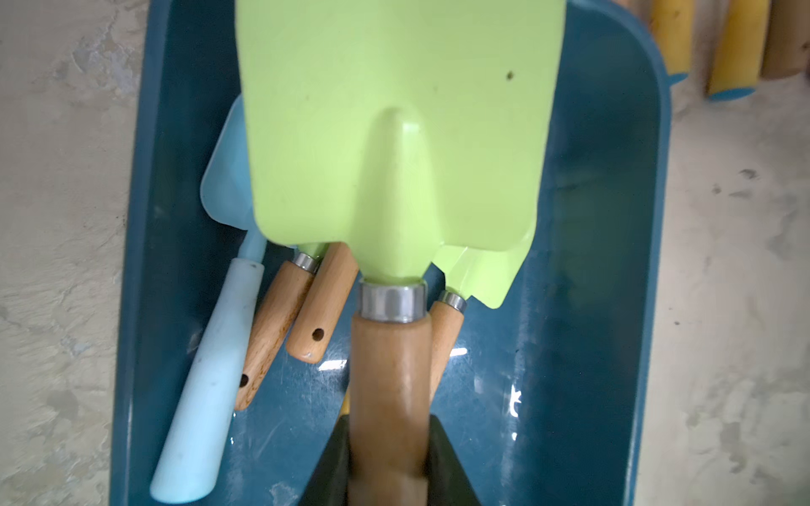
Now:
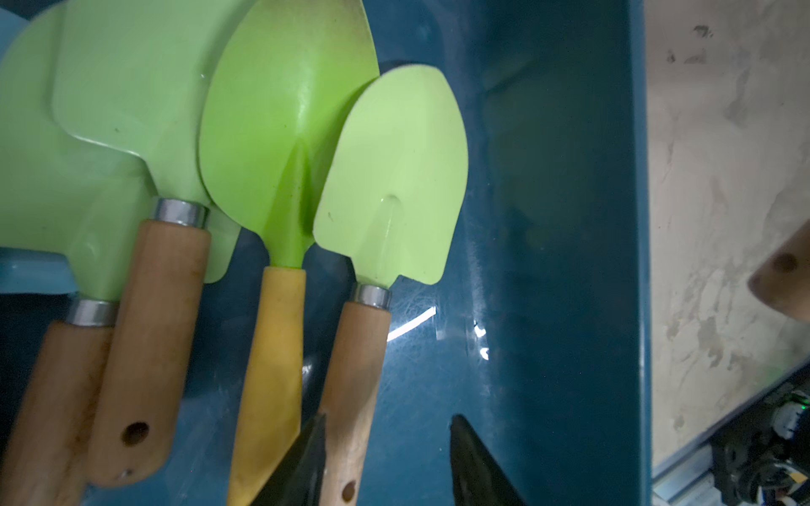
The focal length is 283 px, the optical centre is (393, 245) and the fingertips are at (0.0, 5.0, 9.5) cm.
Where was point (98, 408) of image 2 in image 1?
[299, 315]
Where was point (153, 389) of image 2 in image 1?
[330, 313]
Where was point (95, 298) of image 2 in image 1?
[307, 254]
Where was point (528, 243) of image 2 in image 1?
[572, 298]
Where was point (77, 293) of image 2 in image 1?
[298, 250]
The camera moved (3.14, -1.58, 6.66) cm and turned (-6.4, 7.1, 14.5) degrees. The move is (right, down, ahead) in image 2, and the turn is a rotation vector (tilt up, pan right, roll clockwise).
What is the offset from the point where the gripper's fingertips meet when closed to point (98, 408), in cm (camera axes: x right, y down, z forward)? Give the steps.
Same point in image 1: (299, 315)
Lens distortion: small
With the camera's turn undone = (299, 315) rotated by (6.4, -7.1, -14.5) degrees = (279, 311)
Parallax in x = 279 - 98 = 181 px
Pixels from centre = 279 - 393 = -114 px
Depth = (focal length × move right - pixels from centre × move ahead) / parallax = (283 × 3.14 - (-114) × 6.66) / 181 = (888.62 - (-759.24)) / 181 = 1647.86 / 181 = 9.1 cm
Right of the camera ≈ -9.5 cm
Down from the camera ≈ 4.9 cm
From the fingertips = (right, down, depth) - fingertips = (-9.5, 4.9, 9.1) - (0.0, 5.0, 9.5) = (-9.5, -0.1, -0.4) cm
Would closing now pinch that exact spot? no
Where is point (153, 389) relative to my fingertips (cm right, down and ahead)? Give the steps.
Same point in image 1: (330, 313)
Lens distortion: small
With the camera's turn undone = (330, 313) rotated by (6.4, -7.1, -14.5) degrees = (310, 300)
Parallax in x = 310 - 153 = 157 px
Pixels from centre = 310 - 393 = -83 px
Depth = (focal length × move right - pixels from centre × move ahead) / parallax = (283 × 3.14 - (-83) × 6.66) / 157 = (888.62 - (-552.78)) / 157 = 1441.4 / 157 = 9.2 cm
Right of the camera ≈ -7.8 cm
Down from the camera ≈ 4.4 cm
From the fingertips = (right, down, depth) - fingertips = (-7.8, 4.4, 9.2) - (0.0, 5.0, 9.5) = (-7.8, -0.6, -0.3) cm
Would closing now pinch that exact spot? no
